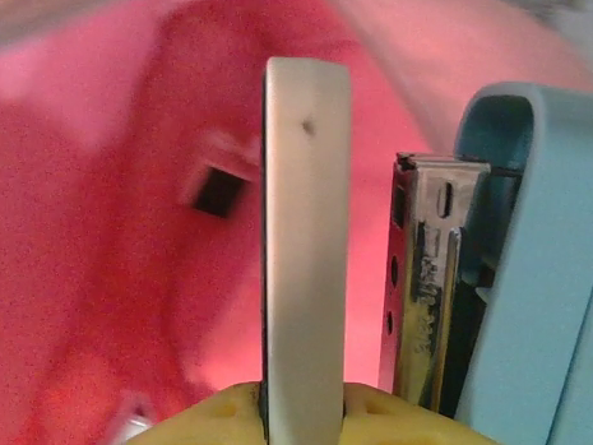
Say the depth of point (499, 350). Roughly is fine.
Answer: about 9cm
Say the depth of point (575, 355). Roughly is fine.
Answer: about 9cm
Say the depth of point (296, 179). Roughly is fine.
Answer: about 7cm
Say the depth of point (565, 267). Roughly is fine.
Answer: about 9cm
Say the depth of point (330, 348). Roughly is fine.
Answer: about 7cm
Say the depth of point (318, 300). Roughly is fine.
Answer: about 7cm
